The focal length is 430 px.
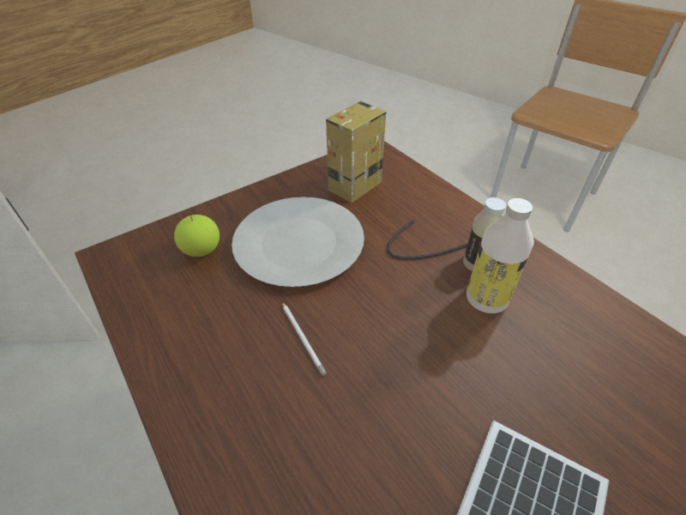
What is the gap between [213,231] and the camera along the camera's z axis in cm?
71.8

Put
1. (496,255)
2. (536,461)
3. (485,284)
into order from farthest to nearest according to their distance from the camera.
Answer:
(485,284), (496,255), (536,461)

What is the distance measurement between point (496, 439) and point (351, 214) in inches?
17.60

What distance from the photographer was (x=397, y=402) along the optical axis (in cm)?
55.3

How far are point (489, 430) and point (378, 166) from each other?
0.524 meters

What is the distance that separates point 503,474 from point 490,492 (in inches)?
1.02

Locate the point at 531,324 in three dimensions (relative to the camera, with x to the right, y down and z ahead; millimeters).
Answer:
(279, 100, 638)

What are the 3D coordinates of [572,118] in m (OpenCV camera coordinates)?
(0.999, -0.603, 1.878)

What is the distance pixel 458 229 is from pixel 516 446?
0.398m

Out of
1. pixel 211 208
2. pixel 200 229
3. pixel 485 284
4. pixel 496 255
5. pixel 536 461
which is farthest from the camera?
pixel 211 208

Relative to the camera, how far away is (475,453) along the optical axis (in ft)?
1.667

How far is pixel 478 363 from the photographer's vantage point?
593 millimetres

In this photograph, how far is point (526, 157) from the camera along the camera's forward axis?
2.376m

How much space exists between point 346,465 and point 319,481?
0.114 ft

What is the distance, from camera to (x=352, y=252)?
28.72 inches

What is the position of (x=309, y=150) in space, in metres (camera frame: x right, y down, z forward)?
(-0.202, -0.638, 2.575)

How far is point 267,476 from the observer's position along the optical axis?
492 millimetres

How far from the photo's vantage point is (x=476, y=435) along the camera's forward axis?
1.717 ft

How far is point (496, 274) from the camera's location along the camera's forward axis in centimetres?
59.7

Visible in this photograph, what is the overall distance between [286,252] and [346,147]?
0.708 feet

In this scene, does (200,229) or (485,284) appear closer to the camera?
(485,284)
